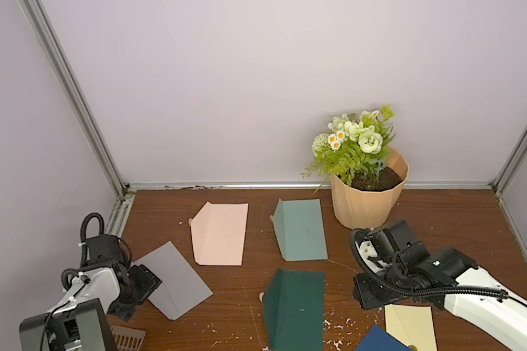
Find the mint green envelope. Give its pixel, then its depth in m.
(299, 224), 1.136 m
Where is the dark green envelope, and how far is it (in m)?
(294, 299), 0.999 m
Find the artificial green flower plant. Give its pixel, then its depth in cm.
(352, 149), 90.0 cm
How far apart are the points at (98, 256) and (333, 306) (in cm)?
54.1
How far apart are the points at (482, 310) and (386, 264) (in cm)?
16.5
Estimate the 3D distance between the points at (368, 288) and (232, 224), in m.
0.534
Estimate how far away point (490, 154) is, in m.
1.169
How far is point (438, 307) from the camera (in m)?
0.572
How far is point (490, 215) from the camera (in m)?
1.182
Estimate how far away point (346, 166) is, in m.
0.870
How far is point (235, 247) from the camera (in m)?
1.096
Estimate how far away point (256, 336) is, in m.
0.928
